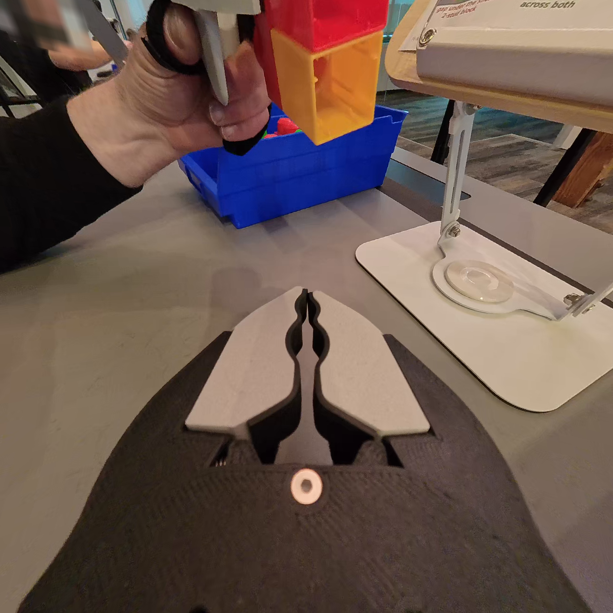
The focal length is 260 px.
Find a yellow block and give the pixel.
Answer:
(331, 83)

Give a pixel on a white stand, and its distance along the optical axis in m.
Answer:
(497, 331), 0.222 m

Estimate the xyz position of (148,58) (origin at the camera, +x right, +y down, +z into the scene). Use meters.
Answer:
(-0.106, -0.166, 0.172)

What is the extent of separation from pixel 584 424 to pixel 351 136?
1.206ft

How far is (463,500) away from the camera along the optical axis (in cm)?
5.2

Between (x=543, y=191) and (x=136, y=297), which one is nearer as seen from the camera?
(x=136, y=297)

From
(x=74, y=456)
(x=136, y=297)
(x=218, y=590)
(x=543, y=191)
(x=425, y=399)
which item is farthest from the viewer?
(x=543, y=191)

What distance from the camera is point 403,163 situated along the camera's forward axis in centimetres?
51.6

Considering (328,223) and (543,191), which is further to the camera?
(543,191)

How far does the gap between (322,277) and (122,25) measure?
5247mm

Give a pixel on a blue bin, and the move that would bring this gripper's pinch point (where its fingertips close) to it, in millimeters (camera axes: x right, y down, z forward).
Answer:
(291, 179), offset (-20, -159, 191)

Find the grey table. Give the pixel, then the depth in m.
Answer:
[132,298], 0.258 m

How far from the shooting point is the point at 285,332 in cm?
9.6

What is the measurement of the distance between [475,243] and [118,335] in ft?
1.294

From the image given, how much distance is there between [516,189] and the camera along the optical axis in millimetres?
2206

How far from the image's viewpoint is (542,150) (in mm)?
2878

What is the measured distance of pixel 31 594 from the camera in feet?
0.135

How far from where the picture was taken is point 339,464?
0.158m

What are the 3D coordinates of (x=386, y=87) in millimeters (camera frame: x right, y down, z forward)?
(1521, -4192, 4911)

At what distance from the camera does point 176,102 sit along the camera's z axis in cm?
20.0

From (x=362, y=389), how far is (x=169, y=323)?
0.215 meters
